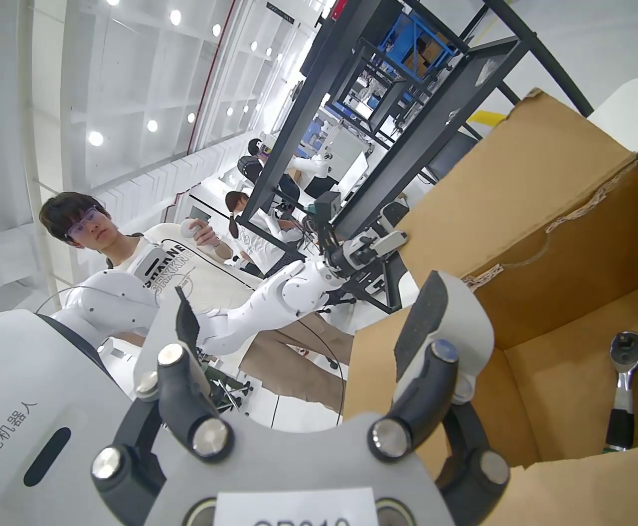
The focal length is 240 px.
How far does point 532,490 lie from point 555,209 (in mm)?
224

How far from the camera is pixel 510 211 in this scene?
0.238 m

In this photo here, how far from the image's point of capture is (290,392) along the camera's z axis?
37.39 inches

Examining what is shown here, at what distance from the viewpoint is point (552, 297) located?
0.264 m

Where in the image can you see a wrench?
(621, 379)

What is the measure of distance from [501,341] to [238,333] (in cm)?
51.5

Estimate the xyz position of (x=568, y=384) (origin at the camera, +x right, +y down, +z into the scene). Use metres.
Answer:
(0.296, 0.139, 0.252)

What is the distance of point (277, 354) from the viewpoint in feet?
3.030

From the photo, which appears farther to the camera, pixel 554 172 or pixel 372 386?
pixel 372 386

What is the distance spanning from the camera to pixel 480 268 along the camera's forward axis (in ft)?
0.848

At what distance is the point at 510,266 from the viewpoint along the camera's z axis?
24.9 centimetres

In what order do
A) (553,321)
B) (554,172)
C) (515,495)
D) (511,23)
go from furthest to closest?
(511,23) → (553,321) → (554,172) → (515,495)

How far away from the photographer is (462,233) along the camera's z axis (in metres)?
0.279

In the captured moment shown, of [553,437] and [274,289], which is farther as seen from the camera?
[274,289]

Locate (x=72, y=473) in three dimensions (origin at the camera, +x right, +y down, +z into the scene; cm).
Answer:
(-29.8, 26.3, 26.9)

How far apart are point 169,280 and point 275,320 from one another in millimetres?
496

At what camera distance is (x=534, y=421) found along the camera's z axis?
0.264m

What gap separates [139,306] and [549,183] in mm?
622
